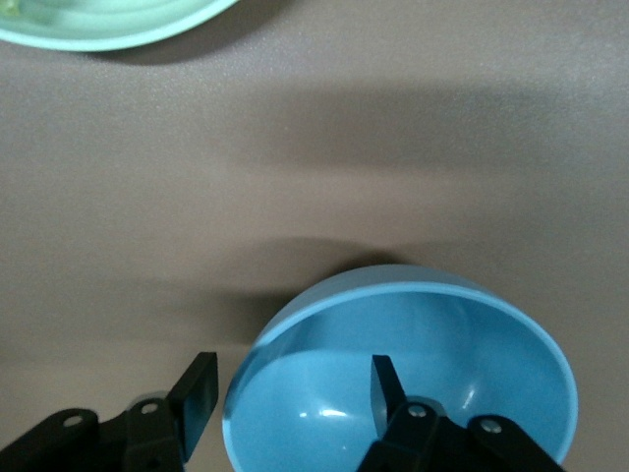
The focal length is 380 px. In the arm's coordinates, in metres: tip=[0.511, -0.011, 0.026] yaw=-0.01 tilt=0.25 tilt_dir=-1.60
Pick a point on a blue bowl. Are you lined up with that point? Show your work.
Blue bowl: pixel (464, 349)
Going straight down, the gripper lands at: (296, 352)
Error right in the picture: about 0.082 m
Error up in the picture: about 0.000 m
Picture right, in the arm's axes = (cos(yaw), sin(yaw)) = (cos(-0.01), sin(-0.01)) = (1.000, -0.010)
Picture up, in the arm's axes = (-sin(yaw), cos(yaw)) = (0.010, 1.000)
Move = error right * picture right + error up * picture up = 0.082 * (1.000, -0.010) + 0.000 * (0.010, 1.000) = (0.082, -0.001) m
New position = tip + move = (0.511, -0.011) + (0.082, -0.001) = (0.593, -0.012) m
Length of the move = sqrt(0.082^2 + (-0.001)^2) = 0.082 m
Lined up (within 0.02 m)? 0.082 >= 0.02, so no
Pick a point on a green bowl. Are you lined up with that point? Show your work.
Green bowl: pixel (64, 25)
Going straight down, the gripper lands at: (296, 352)
Error right in the picture: about -0.073 m
Error up in the picture: about 0.142 m
Picture right, in the arm's axes = (cos(yaw), sin(yaw)) = (cos(-0.01), sin(-0.01)) = (1.000, -0.010)
Picture up, in the arm's axes = (-sin(yaw), cos(yaw)) = (0.010, 1.000)
Move = error right * picture right + error up * picture up = -0.073 * (1.000, -0.010) + 0.142 * (0.010, 1.000) = (-0.072, 0.143) m
New position = tip + move = (0.511, -0.011) + (-0.072, 0.143) = (0.439, 0.132) m
Length of the move = sqrt((-0.072)^2 + 0.143^2) = 0.160 m
Lined up (within 0.02 m)? 0.160 >= 0.02, so no
